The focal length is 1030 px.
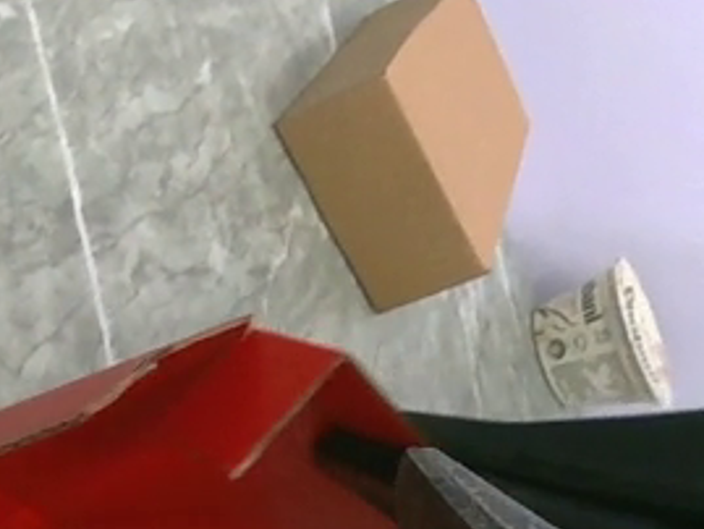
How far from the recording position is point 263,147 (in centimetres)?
40.3

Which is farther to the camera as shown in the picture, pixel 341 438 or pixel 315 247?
pixel 315 247

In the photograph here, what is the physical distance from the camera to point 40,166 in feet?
0.913

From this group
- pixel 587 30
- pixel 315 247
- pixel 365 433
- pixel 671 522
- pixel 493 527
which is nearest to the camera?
pixel 493 527

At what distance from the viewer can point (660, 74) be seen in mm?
662

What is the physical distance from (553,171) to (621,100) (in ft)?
0.194

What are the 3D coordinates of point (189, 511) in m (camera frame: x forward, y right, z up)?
(0.225, -0.036, -0.056)

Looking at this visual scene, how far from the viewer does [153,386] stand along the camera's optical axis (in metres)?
0.176

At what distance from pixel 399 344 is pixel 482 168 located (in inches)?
3.33

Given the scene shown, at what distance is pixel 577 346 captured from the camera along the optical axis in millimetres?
624

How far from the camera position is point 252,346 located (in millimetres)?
177

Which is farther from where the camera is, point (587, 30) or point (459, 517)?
point (587, 30)

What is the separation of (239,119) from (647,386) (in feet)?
1.078

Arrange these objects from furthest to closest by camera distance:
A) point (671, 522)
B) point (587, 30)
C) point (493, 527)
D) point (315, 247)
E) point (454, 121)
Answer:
1. point (587, 30)
2. point (454, 121)
3. point (315, 247)
4. point (671, 522)
5. point (493, 527)

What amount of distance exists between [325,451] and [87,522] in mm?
68

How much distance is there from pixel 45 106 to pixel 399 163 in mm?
159

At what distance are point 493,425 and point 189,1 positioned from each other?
0.255 metres

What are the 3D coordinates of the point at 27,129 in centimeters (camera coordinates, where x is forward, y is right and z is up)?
(27.9, -9.0, 3.8)

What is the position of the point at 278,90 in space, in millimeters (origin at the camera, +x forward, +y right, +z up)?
(433, -32, 72)

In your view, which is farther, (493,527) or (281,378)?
(281,378)

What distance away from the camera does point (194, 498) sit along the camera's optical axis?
220 millimetres

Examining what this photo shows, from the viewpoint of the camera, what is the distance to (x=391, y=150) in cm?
40.8

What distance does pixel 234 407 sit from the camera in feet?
0.542
